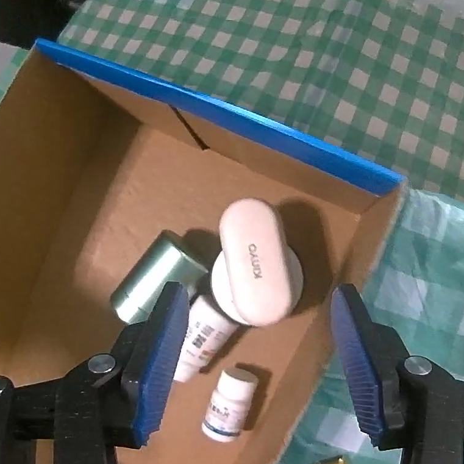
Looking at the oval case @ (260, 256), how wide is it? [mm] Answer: roughly 34 mm
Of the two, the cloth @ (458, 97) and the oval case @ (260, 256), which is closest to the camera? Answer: The oval case.
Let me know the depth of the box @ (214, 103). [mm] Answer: Somewhere near 163 mm.
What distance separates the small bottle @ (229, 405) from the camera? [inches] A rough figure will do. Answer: I'd estimate 9 in.
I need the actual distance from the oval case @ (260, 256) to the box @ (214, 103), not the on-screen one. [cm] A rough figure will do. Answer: Somewhere around 9 cm.
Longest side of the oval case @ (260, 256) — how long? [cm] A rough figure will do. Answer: Roughly 7 cm at its longest.
